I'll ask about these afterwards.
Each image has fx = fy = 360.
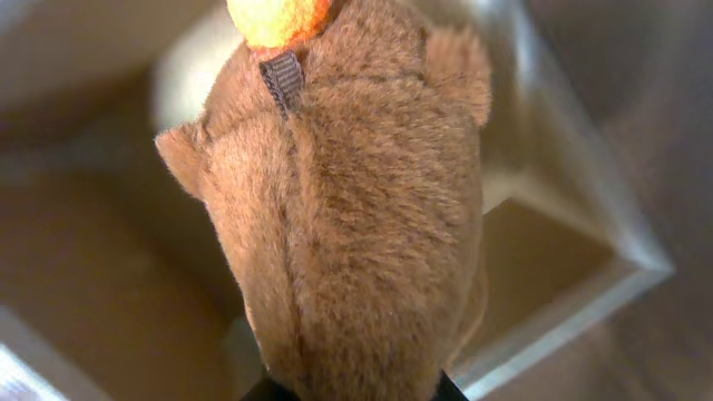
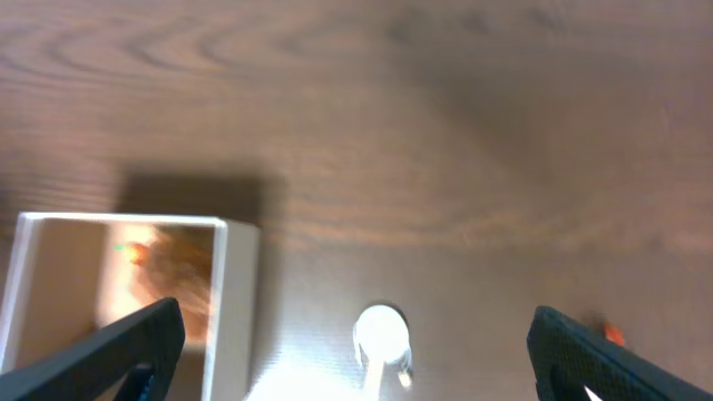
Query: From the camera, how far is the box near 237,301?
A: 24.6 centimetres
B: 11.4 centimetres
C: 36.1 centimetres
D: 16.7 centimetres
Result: C: 36.1 centimetres
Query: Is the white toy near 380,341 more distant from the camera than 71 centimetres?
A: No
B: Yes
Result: A: No
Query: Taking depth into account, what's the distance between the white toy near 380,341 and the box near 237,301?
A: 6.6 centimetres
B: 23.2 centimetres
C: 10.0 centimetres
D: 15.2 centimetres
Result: D: 15.2 centimetres
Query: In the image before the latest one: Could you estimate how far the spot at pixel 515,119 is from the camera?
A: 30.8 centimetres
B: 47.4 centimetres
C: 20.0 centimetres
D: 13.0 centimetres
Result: C: 20.0 centimetres
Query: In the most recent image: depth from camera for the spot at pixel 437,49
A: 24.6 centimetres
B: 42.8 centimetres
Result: B: 42.8 centimetres
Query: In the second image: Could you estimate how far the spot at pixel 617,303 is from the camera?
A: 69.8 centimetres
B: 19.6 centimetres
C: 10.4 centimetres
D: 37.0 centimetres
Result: D: 37.0 centimetres
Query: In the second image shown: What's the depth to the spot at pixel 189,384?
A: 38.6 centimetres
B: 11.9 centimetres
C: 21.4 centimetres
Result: A: 38.6 centimetres
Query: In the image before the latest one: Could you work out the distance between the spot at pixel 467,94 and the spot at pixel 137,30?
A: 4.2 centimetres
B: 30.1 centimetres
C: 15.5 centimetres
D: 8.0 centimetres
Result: C: 15.5 centimetres
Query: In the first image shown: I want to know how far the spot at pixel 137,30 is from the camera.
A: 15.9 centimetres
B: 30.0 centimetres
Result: A: 15.9 centimetres
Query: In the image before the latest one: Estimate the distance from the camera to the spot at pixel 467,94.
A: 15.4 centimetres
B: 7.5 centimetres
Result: B: 7.5 centimetres
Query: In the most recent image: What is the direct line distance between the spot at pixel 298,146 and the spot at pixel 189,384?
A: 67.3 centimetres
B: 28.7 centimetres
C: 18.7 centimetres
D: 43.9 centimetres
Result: B: 28.7 centimetres
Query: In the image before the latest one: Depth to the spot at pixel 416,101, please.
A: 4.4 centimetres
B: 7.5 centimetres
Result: B: 7.5 centimetres
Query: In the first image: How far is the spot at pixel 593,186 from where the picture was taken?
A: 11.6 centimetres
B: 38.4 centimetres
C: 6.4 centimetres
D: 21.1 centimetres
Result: D: 21.1 centimetres
